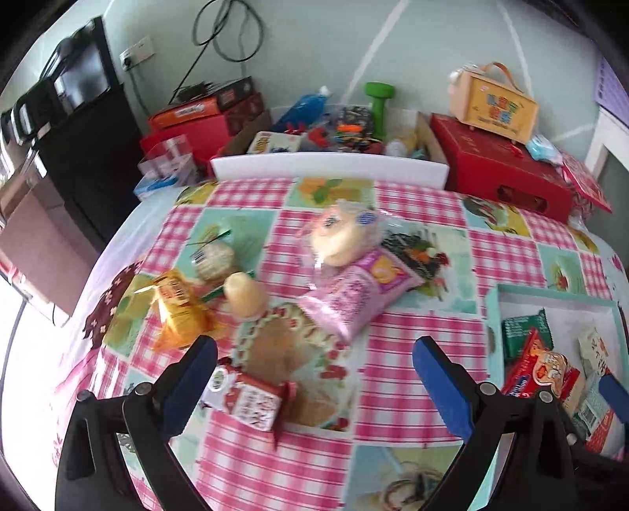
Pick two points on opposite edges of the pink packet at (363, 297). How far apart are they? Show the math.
True size ≈ 5.1 cm
Edges: (342, 270), (377, 314)
Apparent size = √((377 - 342)² + (314 - 270)²) = 56 px
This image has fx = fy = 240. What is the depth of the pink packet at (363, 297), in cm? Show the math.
Depth = focal length · true size / apparent size = 240 · 5.1 / 56 = 21.9 cm
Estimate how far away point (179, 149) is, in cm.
47.8
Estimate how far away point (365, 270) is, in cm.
21.2
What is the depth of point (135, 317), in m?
0.242
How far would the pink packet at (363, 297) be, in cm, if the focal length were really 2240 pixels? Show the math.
Depth = focal length · true size / apparent size = 2240 · 5.1 / 56 = 204.0 cm
